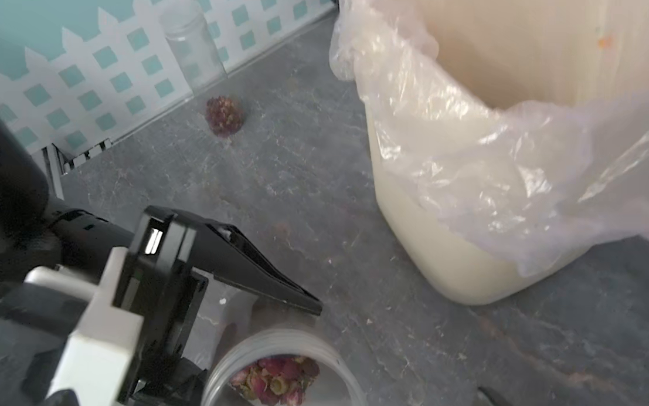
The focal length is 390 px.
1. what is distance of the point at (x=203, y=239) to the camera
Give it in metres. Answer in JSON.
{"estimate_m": 0.19}
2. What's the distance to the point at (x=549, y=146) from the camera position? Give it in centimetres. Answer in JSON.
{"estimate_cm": 18}
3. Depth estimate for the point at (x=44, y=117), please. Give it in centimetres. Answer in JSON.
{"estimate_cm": 60}
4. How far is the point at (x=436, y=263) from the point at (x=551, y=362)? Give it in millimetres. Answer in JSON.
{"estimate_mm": 131}
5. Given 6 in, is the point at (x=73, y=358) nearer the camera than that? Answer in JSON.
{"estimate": true}
